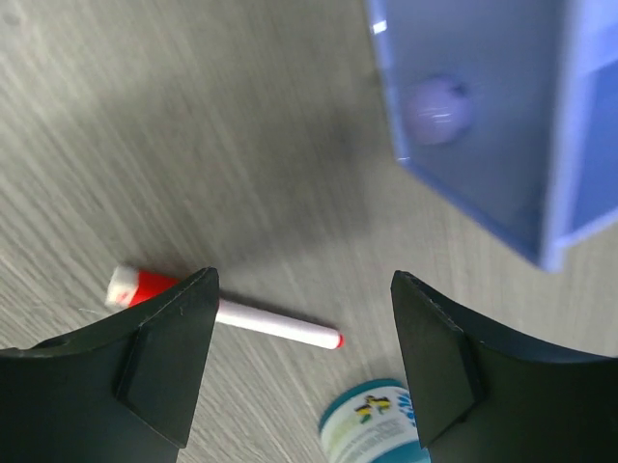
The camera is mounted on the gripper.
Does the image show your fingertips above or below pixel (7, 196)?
below
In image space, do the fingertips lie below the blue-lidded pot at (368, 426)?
nope
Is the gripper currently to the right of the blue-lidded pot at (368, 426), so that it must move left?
nope
